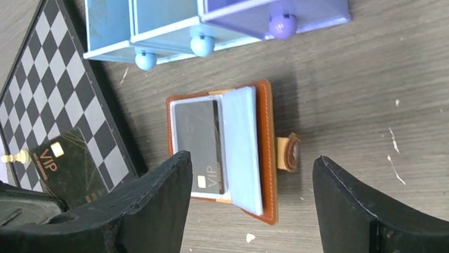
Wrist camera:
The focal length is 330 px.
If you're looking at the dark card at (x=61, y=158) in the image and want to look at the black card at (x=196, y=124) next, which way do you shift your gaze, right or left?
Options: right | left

right

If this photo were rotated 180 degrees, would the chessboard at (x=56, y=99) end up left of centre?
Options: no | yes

no

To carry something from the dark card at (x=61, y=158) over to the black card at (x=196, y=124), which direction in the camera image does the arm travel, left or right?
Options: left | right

right

